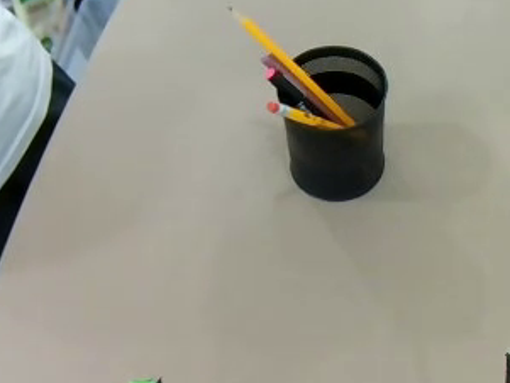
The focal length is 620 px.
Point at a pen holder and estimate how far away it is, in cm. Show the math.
Position in the image: (336, 165)
Opposite edges: (332, 200), (338, 46)
Apparent span = √((338 - 332)² + (200 - 46)²) = 154 px
True span ≈ 12.6 cm
Distance = focal length · true span / apparent span = 620 · 12.6 / 154 = 50.7 cm
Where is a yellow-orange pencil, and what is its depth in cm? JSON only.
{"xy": [329, 126], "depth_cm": 43.4}
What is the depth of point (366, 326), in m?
0.46
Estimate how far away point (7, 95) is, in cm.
66.1
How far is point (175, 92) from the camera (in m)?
0.59
